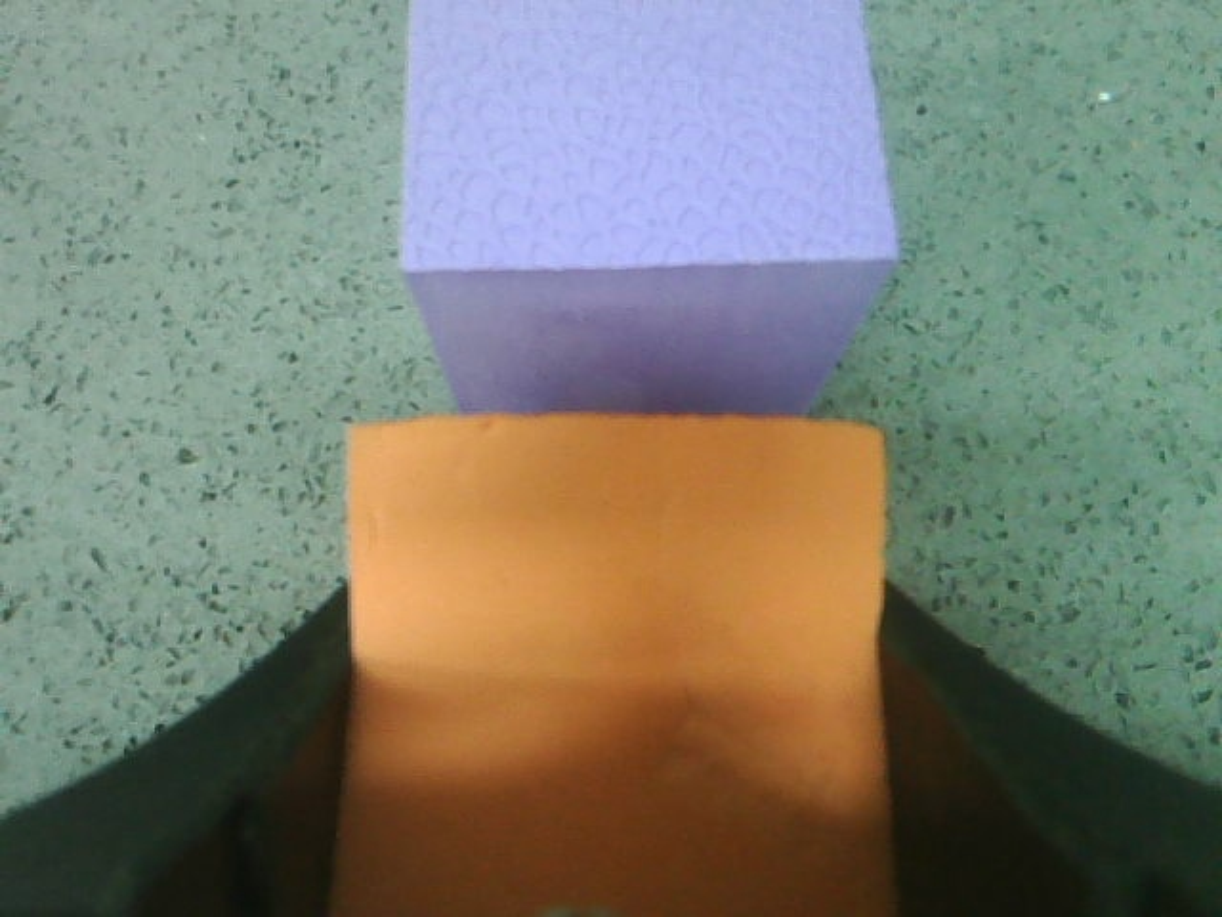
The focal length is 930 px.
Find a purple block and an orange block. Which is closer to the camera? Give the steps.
Purple block: at (652, 224), depth ≈ 11.4 cm
Orange block: at (617, 696), depth ≈ 9.2 cm
Depths: 9.2 < 11.4
Closer: orange block
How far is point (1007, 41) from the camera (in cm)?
19.8
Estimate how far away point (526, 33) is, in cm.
12.4
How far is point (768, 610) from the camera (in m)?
0.095
